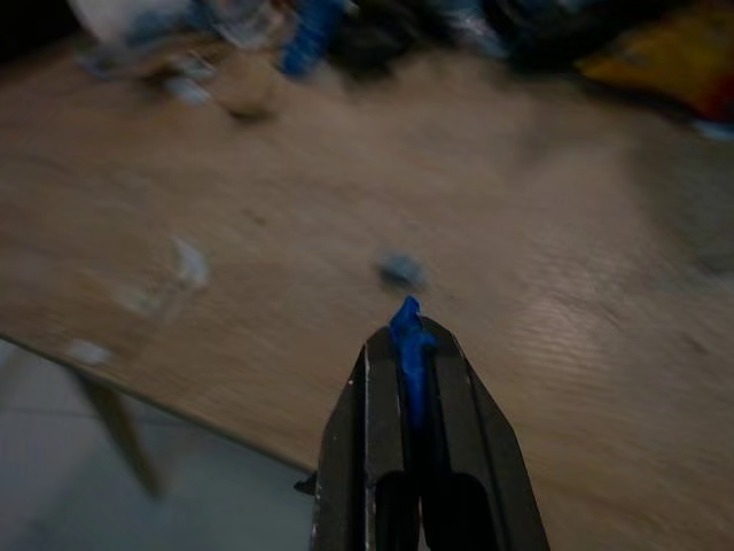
Camera distance of the spot at pixel x=361, y=201?
Answer:
13.0 inches
Tell me how far into the scene the small blue scrap near x=405, y=333 sits, measured from the camera.
Answer:
3.7 inches
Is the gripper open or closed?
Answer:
It looks nearly closed, with its jaws pinched around a bit of blue material.
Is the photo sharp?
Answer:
No, the table and the things on it are blurred, and the scene is rather dim.
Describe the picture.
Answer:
A dark gripper with a bit of blue material at its tips is over a wooden table with small scraps and a colourful clutter of items along the far side.
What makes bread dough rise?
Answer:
Yeast
